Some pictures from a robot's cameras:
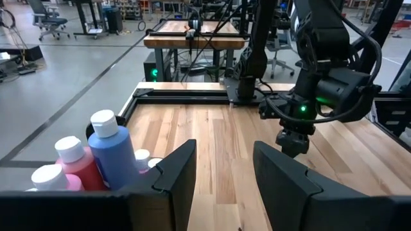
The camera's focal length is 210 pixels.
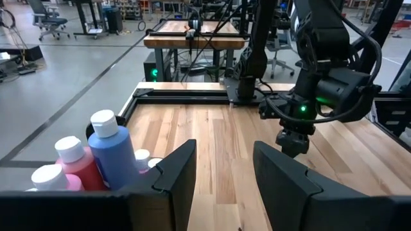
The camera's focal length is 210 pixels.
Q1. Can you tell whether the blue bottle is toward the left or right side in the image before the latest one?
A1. left

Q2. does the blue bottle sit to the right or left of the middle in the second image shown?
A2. left

